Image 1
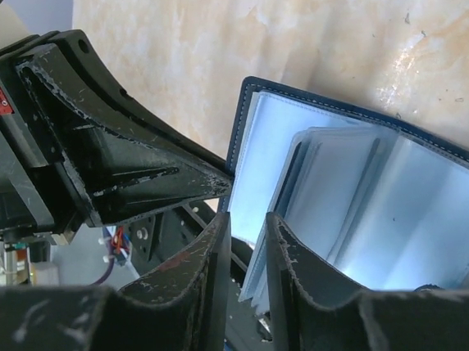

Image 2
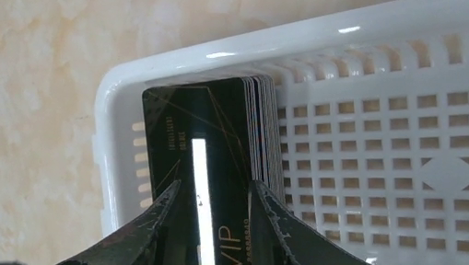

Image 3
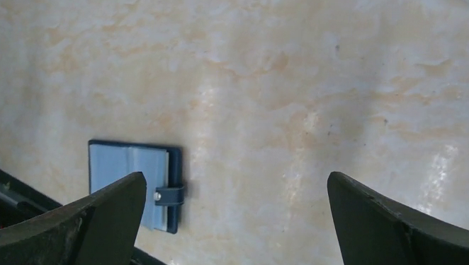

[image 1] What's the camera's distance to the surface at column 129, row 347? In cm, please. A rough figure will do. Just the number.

3

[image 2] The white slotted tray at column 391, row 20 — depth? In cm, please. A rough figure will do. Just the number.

11

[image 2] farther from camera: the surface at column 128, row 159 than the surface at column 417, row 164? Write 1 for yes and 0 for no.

1

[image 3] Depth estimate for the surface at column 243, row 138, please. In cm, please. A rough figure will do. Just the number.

34

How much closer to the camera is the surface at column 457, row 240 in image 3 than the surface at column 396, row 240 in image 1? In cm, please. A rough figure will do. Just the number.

10

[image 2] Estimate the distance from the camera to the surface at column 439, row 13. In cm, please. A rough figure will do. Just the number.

10

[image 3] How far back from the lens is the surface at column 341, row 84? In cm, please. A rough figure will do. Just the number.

29

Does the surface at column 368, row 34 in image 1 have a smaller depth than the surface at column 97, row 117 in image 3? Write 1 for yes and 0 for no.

1

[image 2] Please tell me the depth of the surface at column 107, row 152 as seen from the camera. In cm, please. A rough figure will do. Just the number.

18

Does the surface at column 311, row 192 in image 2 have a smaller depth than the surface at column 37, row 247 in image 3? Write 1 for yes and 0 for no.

0

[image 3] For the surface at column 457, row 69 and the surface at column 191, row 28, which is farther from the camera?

surface at column 191, row 28

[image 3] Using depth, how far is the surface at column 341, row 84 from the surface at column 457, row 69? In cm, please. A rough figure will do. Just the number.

10

